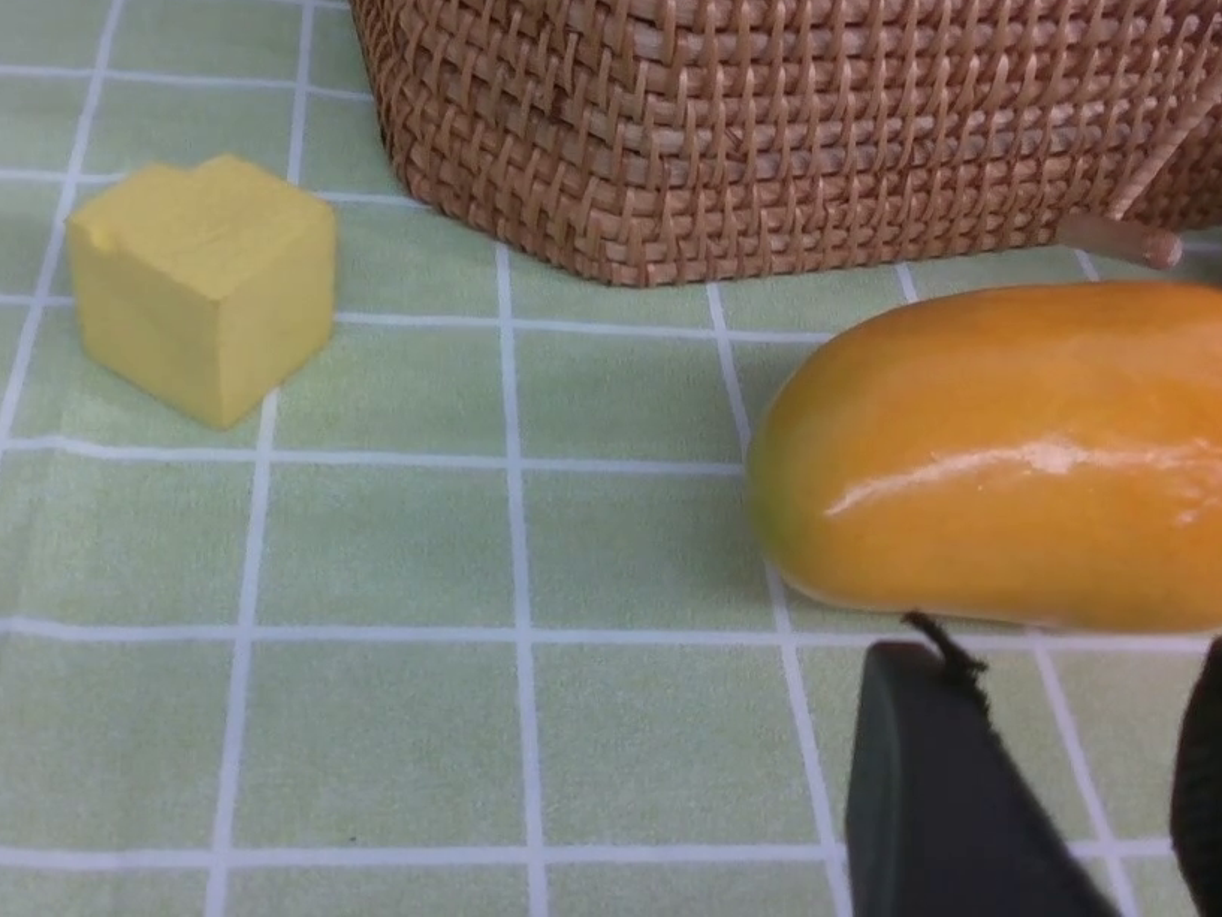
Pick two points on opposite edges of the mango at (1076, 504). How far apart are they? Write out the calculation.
Real size: about 6.1 cm
Edge pixels: (1076, 283), (1076, 629)
Size in pixels = 629 - 283 = 346 px
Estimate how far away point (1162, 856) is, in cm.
22.1
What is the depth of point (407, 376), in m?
0.272
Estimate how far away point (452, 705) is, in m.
0.220
